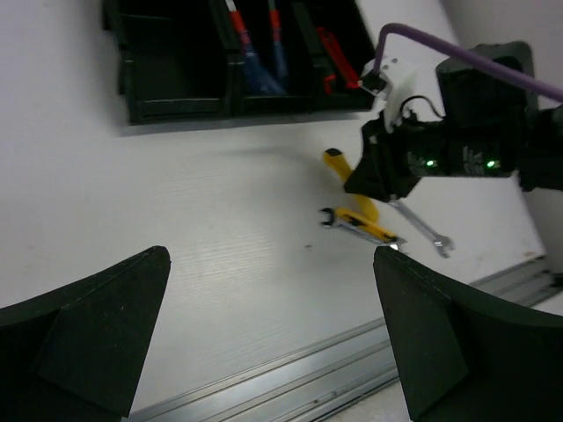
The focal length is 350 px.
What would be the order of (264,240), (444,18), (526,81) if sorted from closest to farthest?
(526,81) < (264,240) < (444,18)

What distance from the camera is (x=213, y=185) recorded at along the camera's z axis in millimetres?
413

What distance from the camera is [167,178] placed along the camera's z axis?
391 millimetres

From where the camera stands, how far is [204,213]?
39.9cm

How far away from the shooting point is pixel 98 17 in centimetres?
40.8

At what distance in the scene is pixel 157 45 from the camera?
1.413 ft

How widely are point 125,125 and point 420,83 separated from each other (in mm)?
544

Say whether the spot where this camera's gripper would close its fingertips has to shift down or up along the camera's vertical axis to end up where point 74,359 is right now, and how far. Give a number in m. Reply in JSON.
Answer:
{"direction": "down", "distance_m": 0.019}

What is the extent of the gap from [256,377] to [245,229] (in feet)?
0.548

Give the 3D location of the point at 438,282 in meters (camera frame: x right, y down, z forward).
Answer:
(0.045, 0.019, 0.099)

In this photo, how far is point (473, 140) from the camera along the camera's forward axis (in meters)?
0.314

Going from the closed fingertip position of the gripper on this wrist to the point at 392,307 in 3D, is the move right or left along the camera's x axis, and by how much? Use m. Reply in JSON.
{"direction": "right", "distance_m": 0.046}

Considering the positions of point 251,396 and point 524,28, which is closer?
point 251,396

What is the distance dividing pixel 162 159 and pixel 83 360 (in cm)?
33.6

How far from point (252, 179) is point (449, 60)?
0.819ft

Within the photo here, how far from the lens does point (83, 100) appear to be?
373mm

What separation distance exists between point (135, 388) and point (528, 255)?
75.3cm

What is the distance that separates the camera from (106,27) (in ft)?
1.314

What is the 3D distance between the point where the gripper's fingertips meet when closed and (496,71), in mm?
232

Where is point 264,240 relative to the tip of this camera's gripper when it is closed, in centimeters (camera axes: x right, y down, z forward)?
(-1.8, 1.4, 27.3)

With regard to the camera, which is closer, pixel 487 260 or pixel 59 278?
pixel 59 278

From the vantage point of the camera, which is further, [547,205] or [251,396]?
[547,205]

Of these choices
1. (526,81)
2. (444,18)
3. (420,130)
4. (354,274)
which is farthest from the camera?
(444,18)

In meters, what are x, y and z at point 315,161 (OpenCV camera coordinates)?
(0.045, -0.077, 0.491)

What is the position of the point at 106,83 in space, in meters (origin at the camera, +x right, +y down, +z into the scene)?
(-0.204, -0.151, 0.389)

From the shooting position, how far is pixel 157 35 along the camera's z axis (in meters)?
0.435

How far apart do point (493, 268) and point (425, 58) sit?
432 mm
